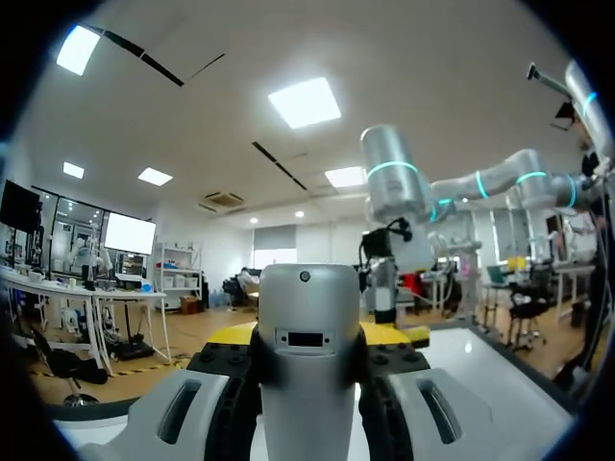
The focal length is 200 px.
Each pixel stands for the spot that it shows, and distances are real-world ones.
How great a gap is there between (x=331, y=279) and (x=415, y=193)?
276mm

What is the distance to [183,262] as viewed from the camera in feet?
13.914

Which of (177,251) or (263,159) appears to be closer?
(263,159)

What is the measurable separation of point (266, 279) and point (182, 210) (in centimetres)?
541.7

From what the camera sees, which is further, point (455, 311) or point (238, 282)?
point (238, 282)

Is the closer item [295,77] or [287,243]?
[295,77]

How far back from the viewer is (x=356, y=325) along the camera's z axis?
8.4cm

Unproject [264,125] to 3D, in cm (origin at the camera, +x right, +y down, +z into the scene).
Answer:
(-56.6, -134.2, 212.0)

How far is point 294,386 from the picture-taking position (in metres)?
0.071

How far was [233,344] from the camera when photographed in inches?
3.08

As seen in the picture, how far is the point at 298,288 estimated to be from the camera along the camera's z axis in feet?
0.266

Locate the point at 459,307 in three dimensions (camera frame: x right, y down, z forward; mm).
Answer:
(1707, 813, 1802)

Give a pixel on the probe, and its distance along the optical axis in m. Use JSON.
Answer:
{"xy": [310, 345], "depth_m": 0.077}

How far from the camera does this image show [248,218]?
17.294 ft

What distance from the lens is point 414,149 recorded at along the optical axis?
2500 mm

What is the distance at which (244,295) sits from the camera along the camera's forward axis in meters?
4.936

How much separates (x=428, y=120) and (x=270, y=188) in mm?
3028

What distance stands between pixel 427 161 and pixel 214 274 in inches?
213.54

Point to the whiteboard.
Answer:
(499, 383)
